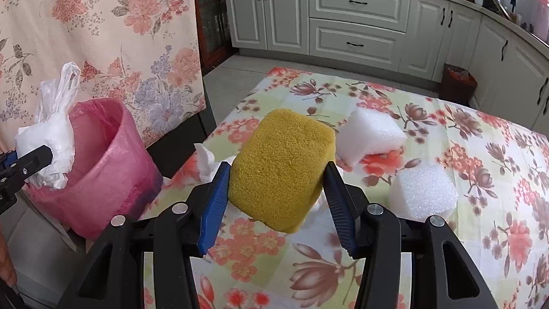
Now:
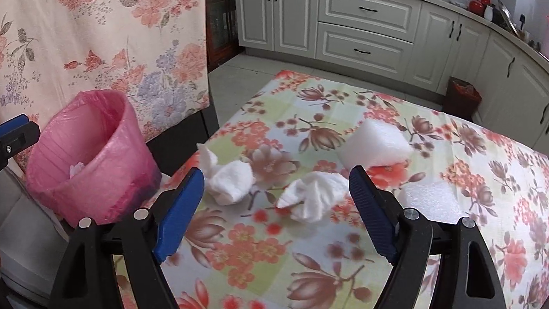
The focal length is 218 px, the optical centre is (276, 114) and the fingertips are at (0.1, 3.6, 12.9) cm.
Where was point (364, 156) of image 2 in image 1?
[358, 145]
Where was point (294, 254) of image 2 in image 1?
[294, 245]
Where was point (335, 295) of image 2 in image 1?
[337, 284]
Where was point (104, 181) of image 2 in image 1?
[107, 186]
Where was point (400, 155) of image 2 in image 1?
[394, 142]
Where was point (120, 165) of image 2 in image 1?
[122, 170]
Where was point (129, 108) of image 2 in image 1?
[127, 114]
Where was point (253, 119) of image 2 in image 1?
[248, 117]
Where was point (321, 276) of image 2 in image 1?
[322, 265]
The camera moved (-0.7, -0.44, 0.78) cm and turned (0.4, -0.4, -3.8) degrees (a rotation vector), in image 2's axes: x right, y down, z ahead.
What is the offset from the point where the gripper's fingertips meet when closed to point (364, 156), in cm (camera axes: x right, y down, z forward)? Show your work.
Same point in image 1: (358, 145)
Lens distortion: small
Corrected for the turn = (358, 145) rotated by (-0.4, 0.4, 3.8) degrees = (358, 152)
Shift in x = 358 - 364 = -6 px, too small to triangulate
Depth ≈ 24.6 cm
Right of the camera ≈ 10.7 cm
Down from the camera ≈ 5.1 cm
Offset = (right, down, depth) - fingertips = (10.7, 5.1, 24.6) - (0.1, 3.6, 12.9) = (10.6, 1.5, 11.7) cm
Between the fingers? no
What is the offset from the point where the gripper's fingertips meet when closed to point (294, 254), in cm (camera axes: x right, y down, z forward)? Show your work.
Same point in image 1: (294, 245)
Lens distortion: too large to triangulate
Depth ≈ 18.7 cm
Right of the camera ≈ 1.8 cm
Down from the camera ≈ 14.3 cm
Offset = (right, down, depth) - fingertips = (1.8, 14.3, 18.7) - (0.1, 3.6, 12.9) = (1.7, 10.7, 5.8) cm
Between the fingers? no
